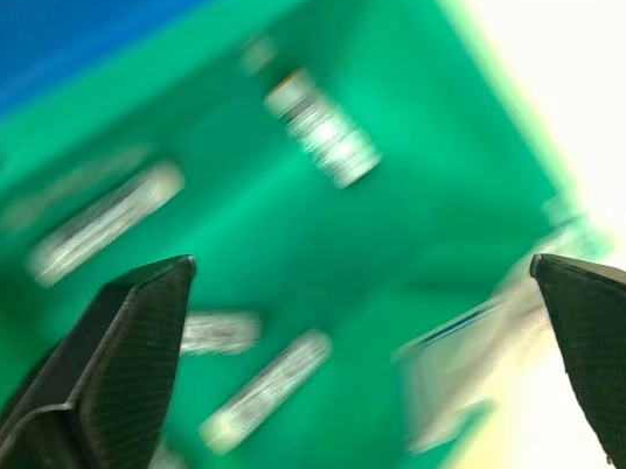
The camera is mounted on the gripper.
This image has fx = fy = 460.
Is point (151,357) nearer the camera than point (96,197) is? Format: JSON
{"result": true}
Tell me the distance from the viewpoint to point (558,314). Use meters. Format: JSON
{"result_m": 0.095}
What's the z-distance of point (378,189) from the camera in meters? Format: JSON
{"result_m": 0.211}
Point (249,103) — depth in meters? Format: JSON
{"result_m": 0.183}
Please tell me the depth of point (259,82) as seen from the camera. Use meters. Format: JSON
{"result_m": 0.174}
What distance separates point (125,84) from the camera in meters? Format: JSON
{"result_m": 0.099}
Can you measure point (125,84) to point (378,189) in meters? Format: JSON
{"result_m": 0.133}
